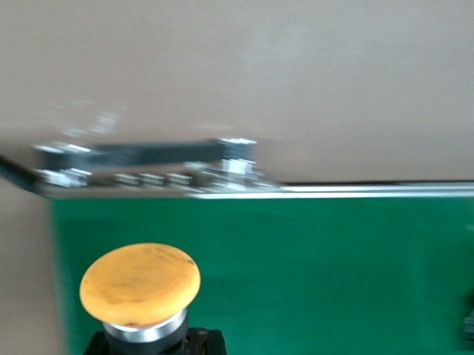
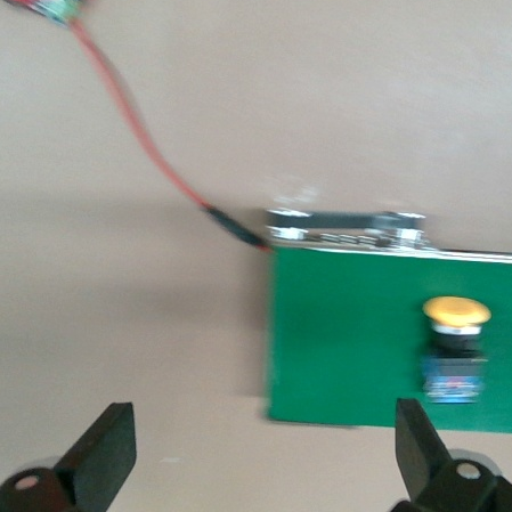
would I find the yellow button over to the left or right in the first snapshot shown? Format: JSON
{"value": "left"}

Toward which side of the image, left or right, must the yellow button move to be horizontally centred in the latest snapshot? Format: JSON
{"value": "left"}

